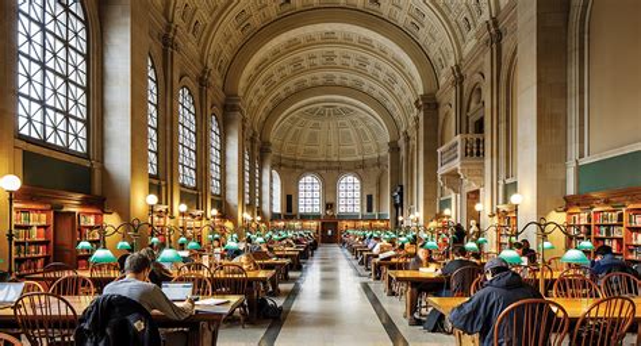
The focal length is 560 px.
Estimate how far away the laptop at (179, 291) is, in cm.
572.9
